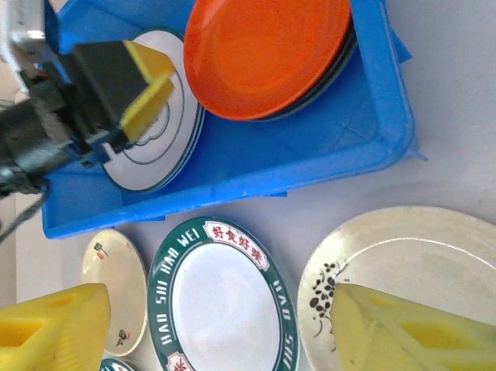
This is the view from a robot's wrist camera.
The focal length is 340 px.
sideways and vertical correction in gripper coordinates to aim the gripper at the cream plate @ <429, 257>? 129 mm to the right / 65 mm down
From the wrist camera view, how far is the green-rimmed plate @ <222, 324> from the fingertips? around 240 mm
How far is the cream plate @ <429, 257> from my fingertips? around 175 mm
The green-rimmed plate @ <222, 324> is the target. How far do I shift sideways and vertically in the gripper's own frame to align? 3 mm to the right / 188 mm down
